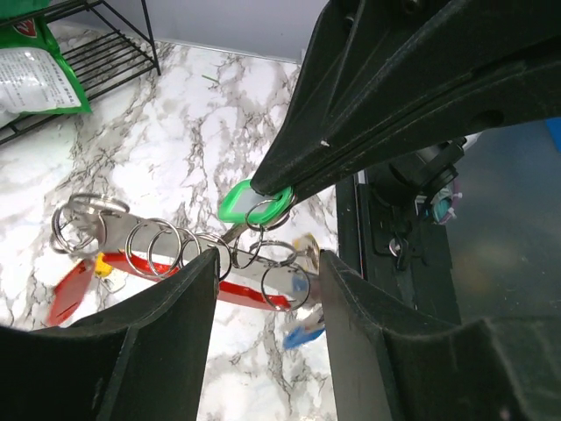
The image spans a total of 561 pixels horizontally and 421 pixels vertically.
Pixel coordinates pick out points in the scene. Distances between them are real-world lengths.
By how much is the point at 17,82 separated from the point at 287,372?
1.435 ft

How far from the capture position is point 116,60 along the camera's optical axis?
52.8cm

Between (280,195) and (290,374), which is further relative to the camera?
(290,374)

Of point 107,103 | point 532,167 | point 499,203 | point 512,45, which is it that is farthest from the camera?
point 532,167

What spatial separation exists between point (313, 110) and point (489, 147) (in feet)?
1.905

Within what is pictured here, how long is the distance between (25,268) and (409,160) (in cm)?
44.6

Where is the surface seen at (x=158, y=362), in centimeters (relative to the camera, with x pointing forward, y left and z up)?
(7.6, 2.8, -3.3)

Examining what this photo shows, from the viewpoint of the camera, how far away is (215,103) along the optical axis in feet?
1.728

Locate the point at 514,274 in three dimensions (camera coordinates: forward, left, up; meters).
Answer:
(0.483, -0.330, -0.086)

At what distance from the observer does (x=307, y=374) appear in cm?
37.9

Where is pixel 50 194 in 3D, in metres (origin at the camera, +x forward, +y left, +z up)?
(0.418, 0.286, 0.025)

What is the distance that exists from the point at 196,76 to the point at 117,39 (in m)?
0.142

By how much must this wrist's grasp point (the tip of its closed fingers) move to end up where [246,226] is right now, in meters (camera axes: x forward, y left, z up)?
(-0.013, 0.008, 0.014)

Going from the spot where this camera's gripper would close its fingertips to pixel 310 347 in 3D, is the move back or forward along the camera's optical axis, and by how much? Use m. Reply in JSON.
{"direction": "forward", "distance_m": 0.244}

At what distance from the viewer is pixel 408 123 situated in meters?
0.102

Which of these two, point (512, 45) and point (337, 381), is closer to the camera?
point (512, 45)

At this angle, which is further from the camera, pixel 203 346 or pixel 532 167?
pixel 532 167

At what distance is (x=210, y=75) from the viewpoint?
551mm

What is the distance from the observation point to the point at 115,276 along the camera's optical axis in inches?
15.29

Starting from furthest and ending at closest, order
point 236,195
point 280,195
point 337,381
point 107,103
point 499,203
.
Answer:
1. point 499,203
2. point 107,103
3. point 236,195
4. point 280,195
5. point 337,381

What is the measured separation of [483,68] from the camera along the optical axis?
0.087 m

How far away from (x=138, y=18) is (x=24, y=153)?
0.307 m

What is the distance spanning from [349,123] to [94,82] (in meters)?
0.526

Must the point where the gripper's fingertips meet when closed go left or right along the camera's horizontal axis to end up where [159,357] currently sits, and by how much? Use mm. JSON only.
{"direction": "left", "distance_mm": 22}

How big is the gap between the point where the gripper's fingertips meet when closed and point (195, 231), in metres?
0.300

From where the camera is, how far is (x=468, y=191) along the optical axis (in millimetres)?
536

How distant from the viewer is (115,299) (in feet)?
1.241
